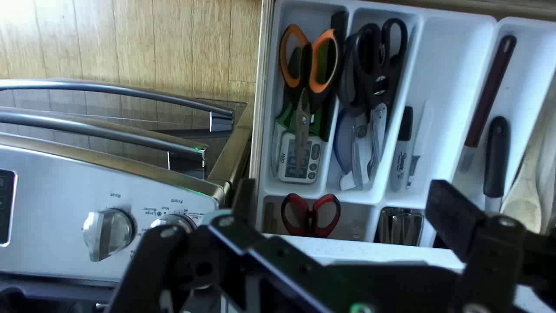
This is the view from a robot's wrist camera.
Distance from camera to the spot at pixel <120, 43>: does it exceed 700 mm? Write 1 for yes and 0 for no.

1

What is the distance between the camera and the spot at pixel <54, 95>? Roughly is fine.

1175 mm

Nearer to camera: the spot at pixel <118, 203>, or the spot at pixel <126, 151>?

the spot at pixel <118, 203>

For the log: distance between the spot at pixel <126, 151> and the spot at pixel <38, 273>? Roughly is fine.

192 mm

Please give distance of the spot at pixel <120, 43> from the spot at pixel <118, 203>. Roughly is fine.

987 mm

